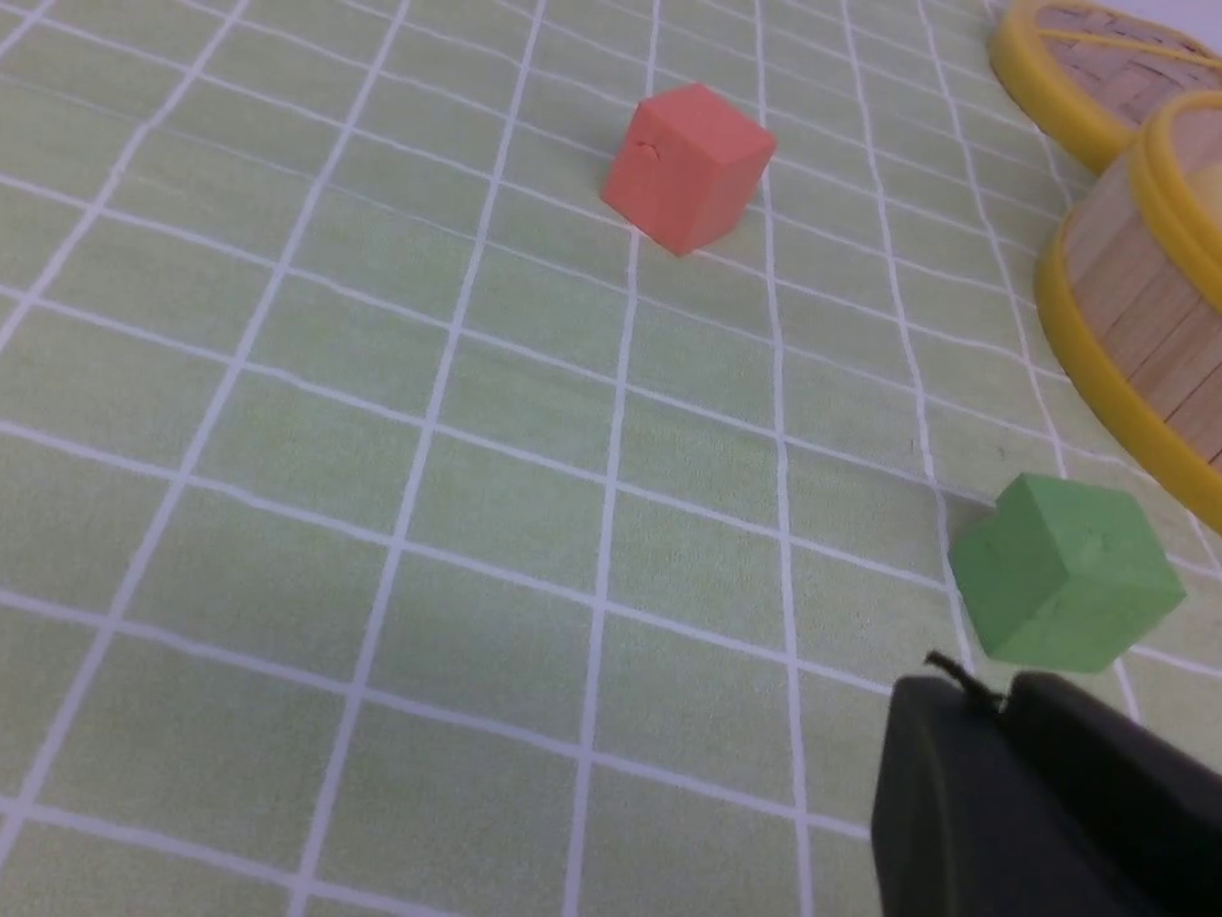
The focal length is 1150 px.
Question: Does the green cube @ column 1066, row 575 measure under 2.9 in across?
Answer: Yes

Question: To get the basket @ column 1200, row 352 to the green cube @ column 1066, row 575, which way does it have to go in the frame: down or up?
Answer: down

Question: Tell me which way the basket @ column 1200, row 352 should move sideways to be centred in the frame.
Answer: left

